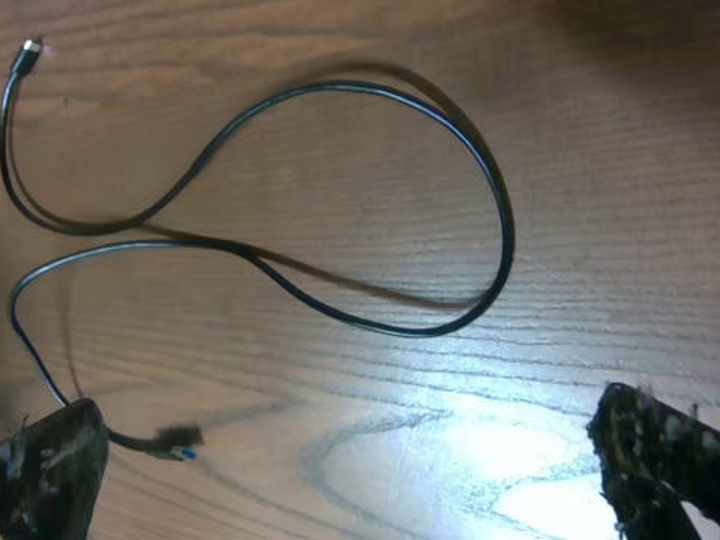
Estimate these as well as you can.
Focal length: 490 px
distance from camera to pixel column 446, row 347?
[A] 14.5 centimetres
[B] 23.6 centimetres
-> B
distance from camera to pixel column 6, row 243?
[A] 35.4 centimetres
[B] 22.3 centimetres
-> A
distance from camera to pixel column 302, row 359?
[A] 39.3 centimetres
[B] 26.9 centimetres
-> B
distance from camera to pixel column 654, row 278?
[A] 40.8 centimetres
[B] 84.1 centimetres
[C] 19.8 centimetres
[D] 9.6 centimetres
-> C
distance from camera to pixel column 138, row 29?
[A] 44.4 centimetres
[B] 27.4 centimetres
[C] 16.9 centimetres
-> B
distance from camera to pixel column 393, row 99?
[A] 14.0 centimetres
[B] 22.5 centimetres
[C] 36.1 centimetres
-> B
